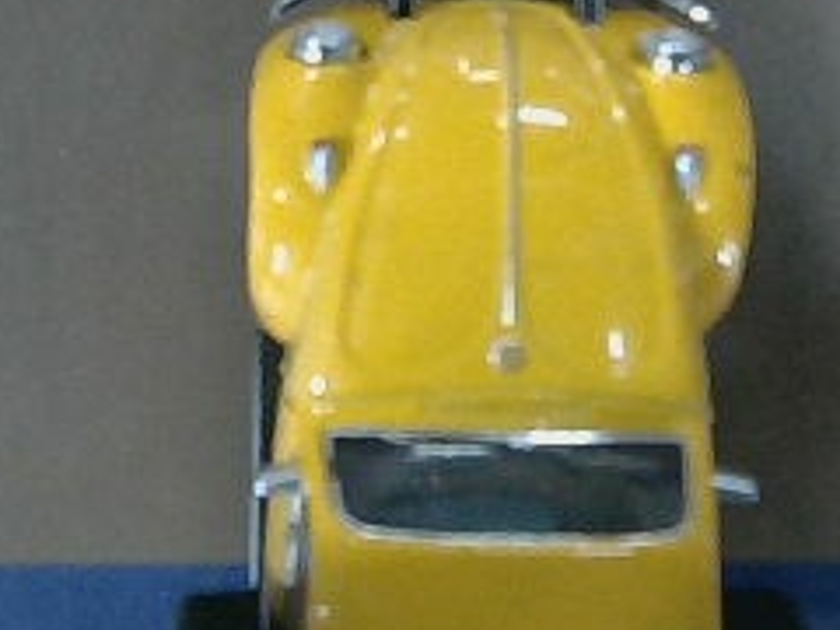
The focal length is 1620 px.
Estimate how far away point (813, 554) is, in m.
0.177
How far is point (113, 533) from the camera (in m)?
0.178
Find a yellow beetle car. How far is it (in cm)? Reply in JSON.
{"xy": [502, 155], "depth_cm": 14.4}
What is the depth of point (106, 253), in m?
0.175
